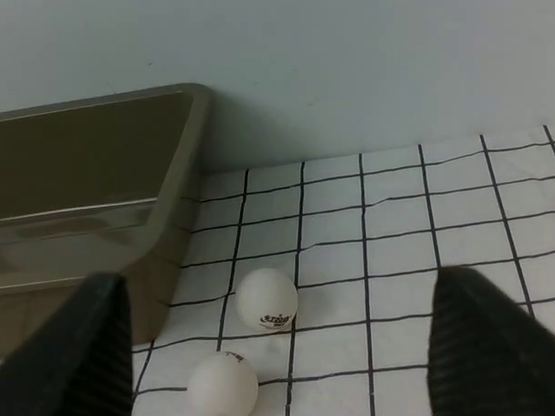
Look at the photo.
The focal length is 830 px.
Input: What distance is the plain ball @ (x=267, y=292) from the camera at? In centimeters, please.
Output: approx. 52.3 centimeters
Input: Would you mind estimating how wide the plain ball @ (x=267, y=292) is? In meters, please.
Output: approx. 0.040 meters
